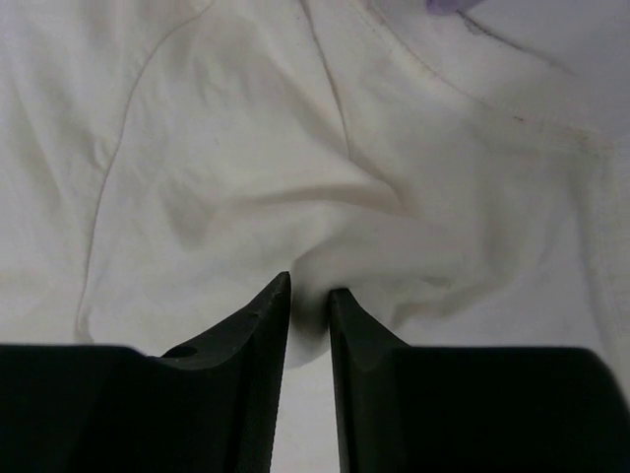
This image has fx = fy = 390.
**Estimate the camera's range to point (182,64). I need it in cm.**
15.4 centimetres

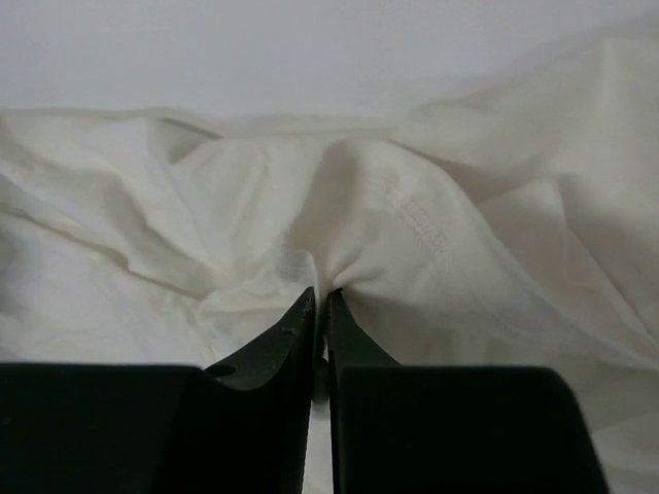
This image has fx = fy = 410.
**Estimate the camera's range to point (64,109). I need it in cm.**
27.8 centimetres

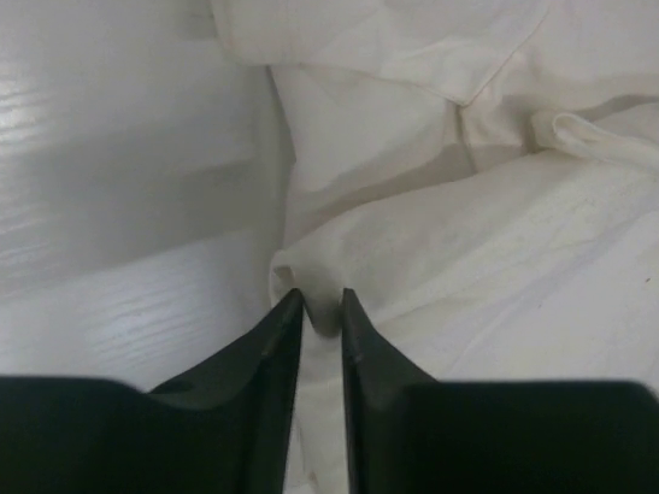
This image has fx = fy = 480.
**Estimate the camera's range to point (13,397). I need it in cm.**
3.4 centimetres

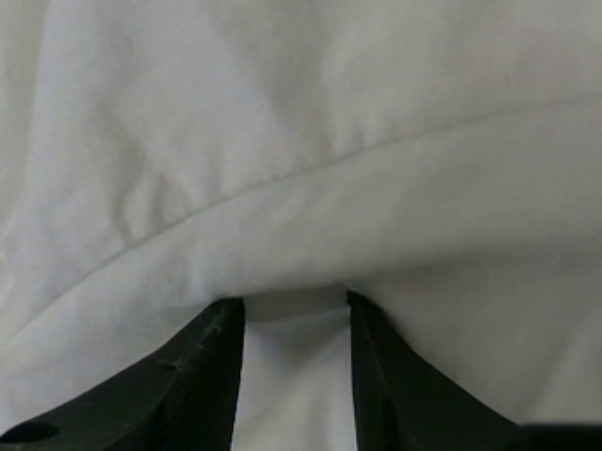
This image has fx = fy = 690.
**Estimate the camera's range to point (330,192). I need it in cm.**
13.7 centimetres

